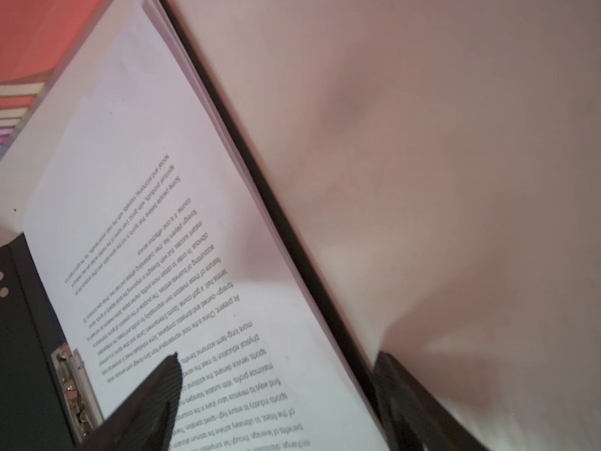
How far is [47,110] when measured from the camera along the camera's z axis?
0.584ft

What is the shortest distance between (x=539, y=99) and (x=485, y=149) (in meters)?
0.02

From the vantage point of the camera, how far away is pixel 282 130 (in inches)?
4.21

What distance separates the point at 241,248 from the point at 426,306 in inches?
3.10

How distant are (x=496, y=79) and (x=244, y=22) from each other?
97mm

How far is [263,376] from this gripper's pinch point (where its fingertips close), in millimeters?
35

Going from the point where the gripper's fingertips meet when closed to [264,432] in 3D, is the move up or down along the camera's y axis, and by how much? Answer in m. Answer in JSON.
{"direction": "down", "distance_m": 0.046}

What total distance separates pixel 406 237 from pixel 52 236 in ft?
0.86

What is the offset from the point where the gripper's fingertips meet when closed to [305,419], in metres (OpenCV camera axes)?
(0.013, 0.032, 0.022)

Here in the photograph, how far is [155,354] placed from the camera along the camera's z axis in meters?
0.15

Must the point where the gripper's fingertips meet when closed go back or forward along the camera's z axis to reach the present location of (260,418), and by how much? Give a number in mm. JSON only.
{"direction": "forward", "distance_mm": 31}

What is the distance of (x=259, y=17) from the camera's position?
0.348ft

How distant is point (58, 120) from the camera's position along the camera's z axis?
0.17m

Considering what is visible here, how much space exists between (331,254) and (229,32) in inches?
4.07

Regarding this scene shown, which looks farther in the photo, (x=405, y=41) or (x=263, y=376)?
(x=263, y=376)

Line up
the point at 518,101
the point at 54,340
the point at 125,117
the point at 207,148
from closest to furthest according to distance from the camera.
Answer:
the point at 518,101 < the point at 207,148 < the point at 125,117 < the point at 54,340

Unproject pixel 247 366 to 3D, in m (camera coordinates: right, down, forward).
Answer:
(-0.027, 0.066, 0.125)

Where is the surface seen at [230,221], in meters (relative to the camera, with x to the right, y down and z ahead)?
(-0.035, -0.002, 0.121)

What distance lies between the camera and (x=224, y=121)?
11.7cm

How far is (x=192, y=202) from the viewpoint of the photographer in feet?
0.42

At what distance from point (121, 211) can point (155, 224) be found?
3.2 cm

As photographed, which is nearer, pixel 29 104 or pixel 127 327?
pixel 127 327

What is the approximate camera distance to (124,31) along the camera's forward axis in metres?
0.14

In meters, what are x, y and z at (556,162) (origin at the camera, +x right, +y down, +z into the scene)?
(0.071, -0.017, 0.078)

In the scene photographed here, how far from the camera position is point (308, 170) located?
0.343ft

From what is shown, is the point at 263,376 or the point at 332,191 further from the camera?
the point at 263,376

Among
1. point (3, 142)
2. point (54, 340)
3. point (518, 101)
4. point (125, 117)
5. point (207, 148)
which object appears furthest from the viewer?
point (3, 142)
